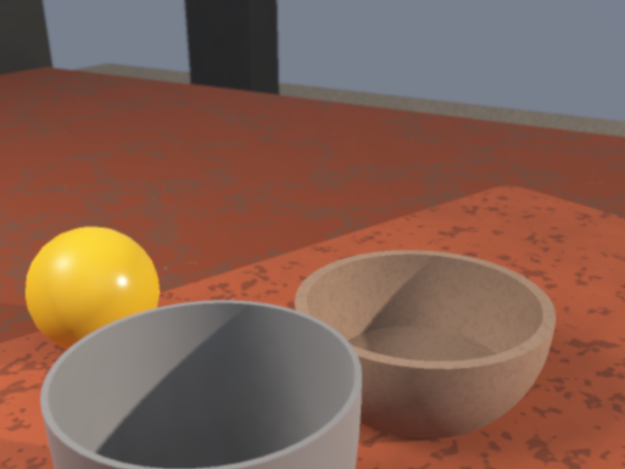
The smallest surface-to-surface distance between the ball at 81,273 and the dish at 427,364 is 6.6 centimetres.
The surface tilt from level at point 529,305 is 87 deg.
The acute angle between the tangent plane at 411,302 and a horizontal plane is 69 deg.
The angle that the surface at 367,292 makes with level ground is 77 deg.
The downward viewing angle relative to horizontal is 22 deg.
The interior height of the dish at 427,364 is 3.3 centimetres.
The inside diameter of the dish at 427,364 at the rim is 9.4 centimetres.
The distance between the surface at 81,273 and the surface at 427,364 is 14.7 centimetres.
